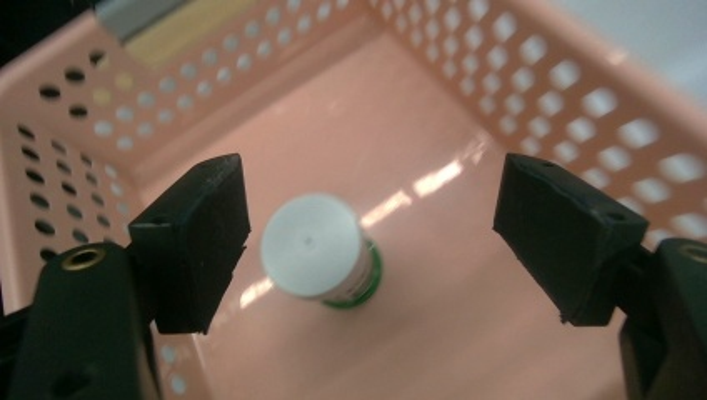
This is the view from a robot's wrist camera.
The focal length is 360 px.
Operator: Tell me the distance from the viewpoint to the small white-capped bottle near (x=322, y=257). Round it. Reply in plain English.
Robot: Close to 5 inches.
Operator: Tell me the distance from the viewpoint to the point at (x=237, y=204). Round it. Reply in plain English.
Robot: Close to 4 inches.
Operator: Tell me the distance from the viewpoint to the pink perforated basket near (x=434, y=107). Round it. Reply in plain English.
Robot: Close to 8 inches.
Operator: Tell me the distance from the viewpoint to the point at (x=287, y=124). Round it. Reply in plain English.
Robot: Close to 9 inches.
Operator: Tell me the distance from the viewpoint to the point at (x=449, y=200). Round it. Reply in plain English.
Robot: Close to 7 inches.
